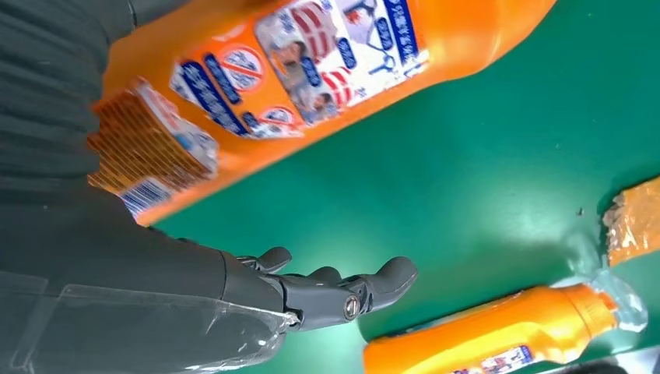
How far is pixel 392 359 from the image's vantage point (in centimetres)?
36.3

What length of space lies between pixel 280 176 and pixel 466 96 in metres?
0.135

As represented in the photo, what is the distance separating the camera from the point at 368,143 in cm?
23.0

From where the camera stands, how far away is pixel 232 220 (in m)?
0.259

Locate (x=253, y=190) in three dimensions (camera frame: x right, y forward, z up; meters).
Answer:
(-0.055, 0.244, 0.001)

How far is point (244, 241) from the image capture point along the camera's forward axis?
0.275 m

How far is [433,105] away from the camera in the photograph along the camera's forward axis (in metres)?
0.217

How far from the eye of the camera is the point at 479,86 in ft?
0.695

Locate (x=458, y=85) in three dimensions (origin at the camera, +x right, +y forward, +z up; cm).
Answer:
(8.1, 21.0, 6.7)

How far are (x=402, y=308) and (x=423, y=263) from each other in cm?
7.6

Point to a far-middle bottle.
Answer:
(498, 336)

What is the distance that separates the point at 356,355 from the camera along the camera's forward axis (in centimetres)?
42.6

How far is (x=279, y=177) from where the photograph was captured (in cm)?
23.9
